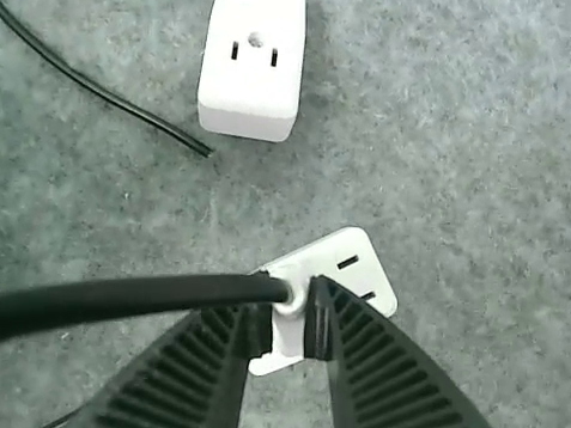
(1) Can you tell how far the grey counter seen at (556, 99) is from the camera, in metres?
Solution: 0.21 metres
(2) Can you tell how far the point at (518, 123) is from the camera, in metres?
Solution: 0.20 metres
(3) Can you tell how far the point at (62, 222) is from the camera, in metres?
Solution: 0.20 metres
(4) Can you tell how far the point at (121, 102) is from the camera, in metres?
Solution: 0.20 metres
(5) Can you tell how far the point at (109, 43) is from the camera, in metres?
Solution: 0.21 metres
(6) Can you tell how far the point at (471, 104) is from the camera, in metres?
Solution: 0.20 metres
